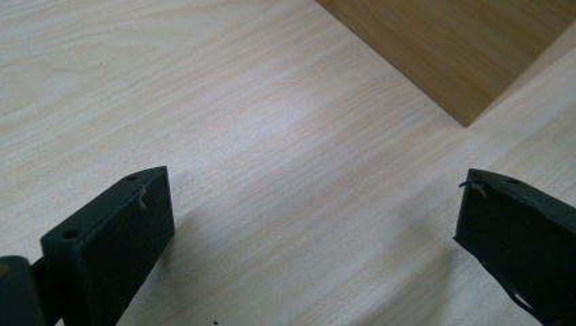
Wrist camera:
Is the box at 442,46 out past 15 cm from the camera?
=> No
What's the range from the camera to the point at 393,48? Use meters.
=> That's 0.134 m.
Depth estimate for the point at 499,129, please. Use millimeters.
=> That's 124 mm.
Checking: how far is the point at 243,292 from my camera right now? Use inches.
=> 3.6 in, roughly.
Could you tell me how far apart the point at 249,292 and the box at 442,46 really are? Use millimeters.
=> roughly 114 mm
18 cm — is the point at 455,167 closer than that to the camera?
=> Yes
